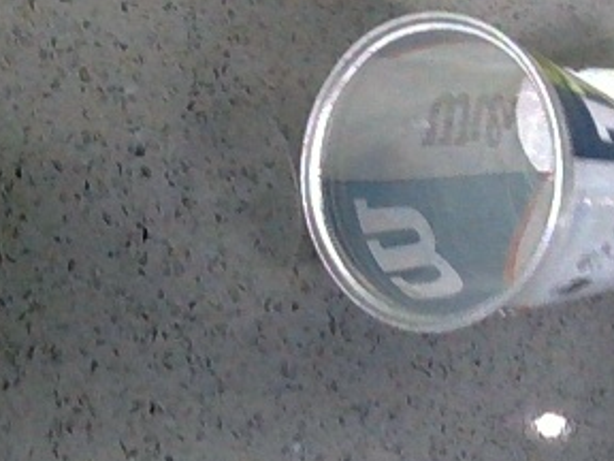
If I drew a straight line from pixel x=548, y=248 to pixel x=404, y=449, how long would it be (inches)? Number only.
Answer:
3.5
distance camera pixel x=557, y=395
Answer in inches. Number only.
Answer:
12.4
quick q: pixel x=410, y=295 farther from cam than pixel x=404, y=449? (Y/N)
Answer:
N
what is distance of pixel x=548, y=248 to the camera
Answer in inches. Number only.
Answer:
7.5
